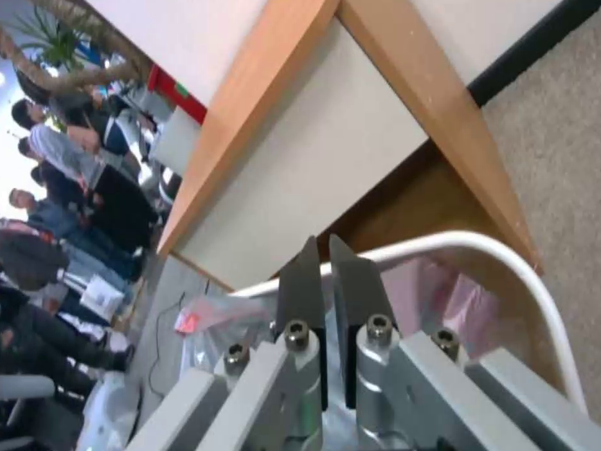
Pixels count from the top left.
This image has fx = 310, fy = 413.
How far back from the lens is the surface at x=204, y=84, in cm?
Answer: 69.2 cm
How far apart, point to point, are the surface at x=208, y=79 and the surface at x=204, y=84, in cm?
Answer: 1.5 cm
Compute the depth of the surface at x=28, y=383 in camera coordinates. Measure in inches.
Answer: 62.1 in
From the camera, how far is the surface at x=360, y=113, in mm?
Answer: 341 mm
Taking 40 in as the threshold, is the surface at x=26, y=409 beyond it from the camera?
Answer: yes
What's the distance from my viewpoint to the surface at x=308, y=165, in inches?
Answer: 15.2 in
